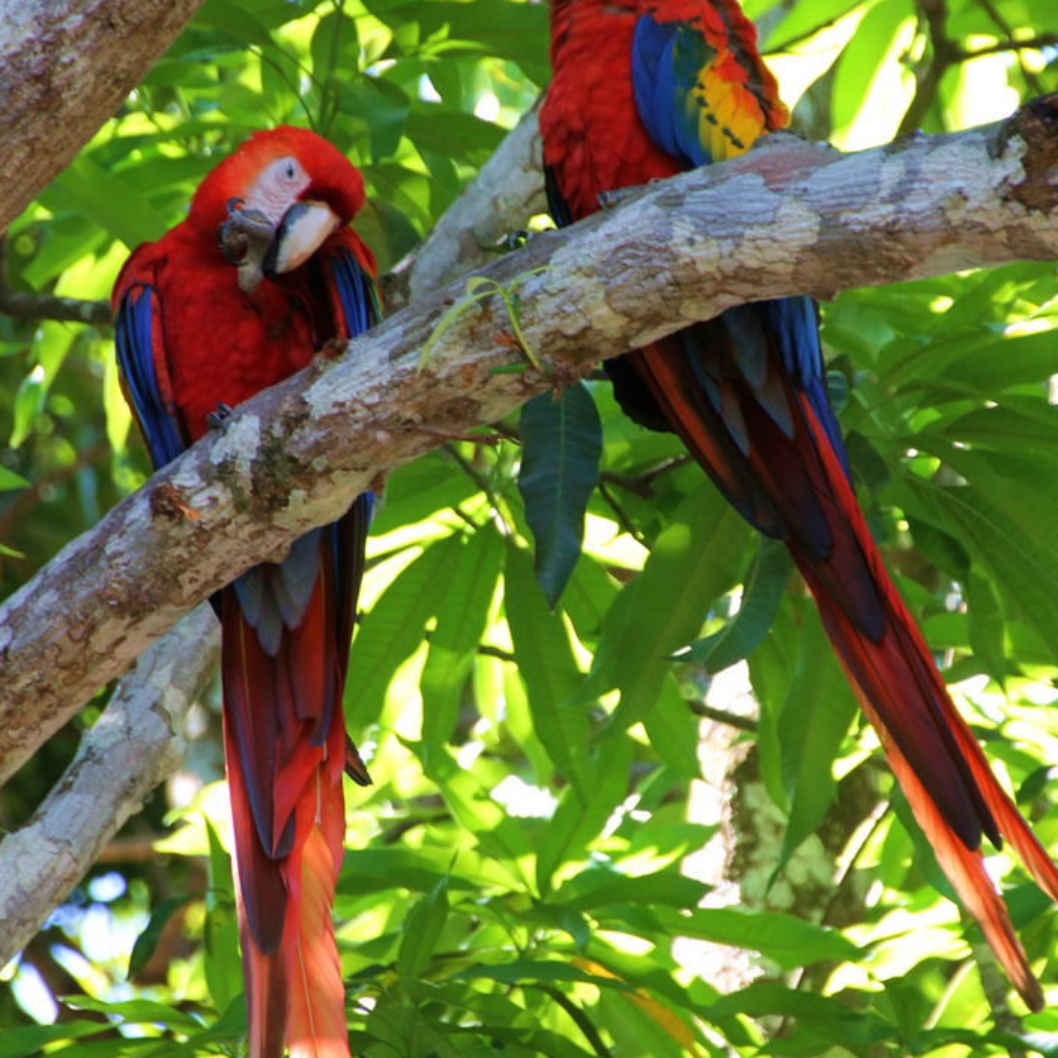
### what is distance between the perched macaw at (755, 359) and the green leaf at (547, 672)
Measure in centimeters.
26.7 cm

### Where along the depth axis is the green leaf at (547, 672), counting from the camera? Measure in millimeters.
1470 mm

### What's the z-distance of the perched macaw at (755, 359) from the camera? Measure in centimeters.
135.4 cm

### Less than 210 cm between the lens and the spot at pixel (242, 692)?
yes

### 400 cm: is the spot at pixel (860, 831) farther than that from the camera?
no

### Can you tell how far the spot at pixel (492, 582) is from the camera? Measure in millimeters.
1541 mm

